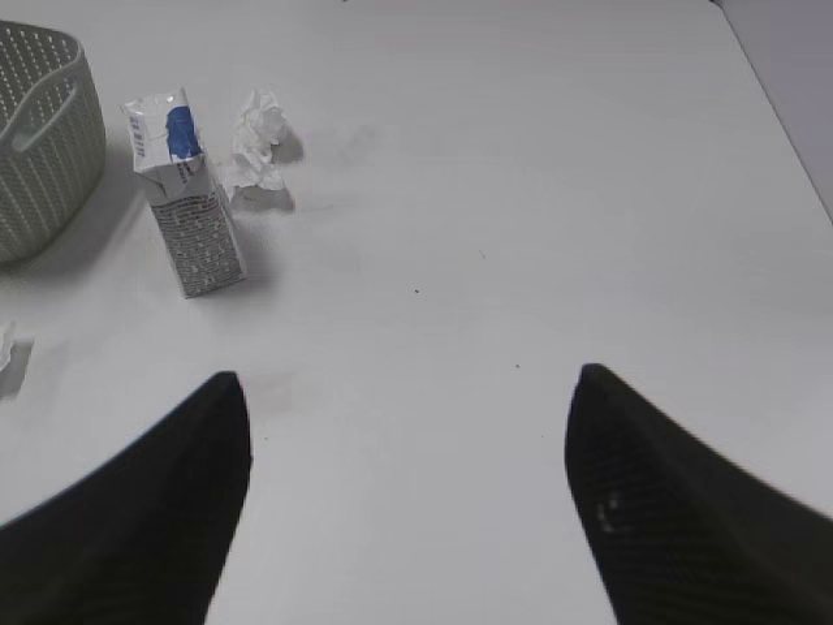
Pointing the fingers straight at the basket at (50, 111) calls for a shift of eight inches to the left and zero inches up.
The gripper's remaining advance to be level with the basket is twelve inches.
